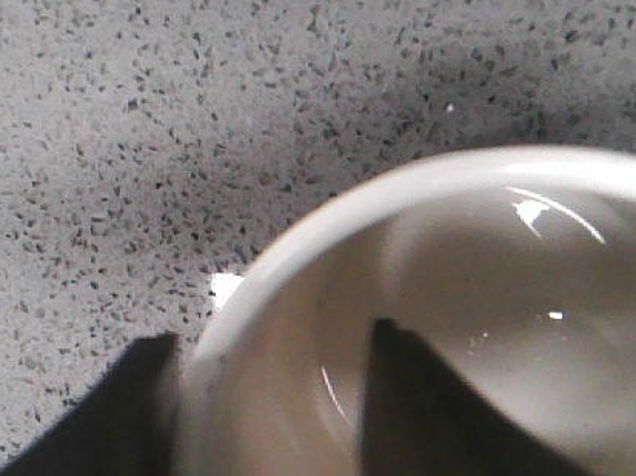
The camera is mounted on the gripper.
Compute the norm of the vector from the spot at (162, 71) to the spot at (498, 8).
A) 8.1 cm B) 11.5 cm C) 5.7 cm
A)
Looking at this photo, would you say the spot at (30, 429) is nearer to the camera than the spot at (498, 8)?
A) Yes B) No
B)
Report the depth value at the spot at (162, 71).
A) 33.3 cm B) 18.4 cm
B)
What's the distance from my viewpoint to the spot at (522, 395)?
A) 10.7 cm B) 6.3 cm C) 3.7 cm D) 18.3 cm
D)
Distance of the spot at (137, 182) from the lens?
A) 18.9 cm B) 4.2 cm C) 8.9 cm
A)
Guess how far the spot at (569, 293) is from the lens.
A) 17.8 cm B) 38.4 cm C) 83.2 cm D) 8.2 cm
A)
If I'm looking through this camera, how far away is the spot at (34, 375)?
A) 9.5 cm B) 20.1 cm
B)
